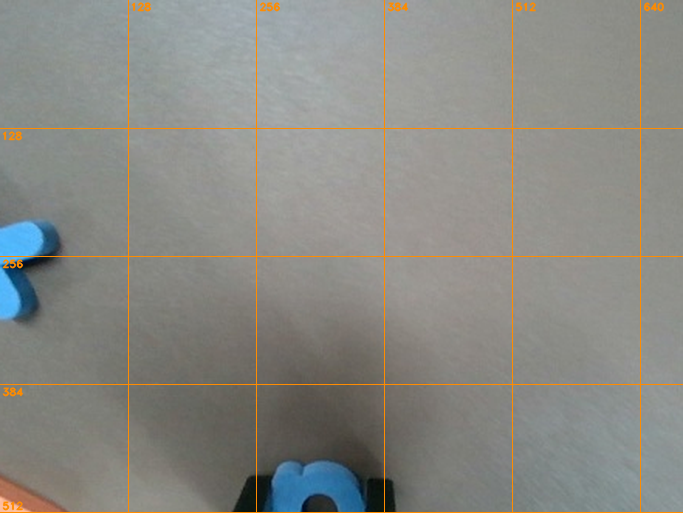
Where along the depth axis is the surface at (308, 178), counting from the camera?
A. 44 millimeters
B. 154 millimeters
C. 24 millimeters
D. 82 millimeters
B.
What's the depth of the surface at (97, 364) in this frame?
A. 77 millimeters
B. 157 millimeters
B.
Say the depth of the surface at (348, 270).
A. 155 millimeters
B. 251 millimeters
A.
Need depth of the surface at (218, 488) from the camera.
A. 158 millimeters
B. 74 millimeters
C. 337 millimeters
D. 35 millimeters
A.
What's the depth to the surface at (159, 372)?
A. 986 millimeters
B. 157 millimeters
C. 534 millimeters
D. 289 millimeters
B.
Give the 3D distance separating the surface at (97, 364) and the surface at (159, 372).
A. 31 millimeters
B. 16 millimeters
B.
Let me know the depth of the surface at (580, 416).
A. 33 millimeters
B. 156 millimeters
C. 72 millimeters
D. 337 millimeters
B.
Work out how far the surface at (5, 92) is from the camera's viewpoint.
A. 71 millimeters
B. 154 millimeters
B.
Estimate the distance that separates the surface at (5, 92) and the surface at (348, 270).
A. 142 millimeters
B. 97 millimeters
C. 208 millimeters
B.
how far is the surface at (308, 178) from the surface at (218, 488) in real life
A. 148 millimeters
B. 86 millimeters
B.
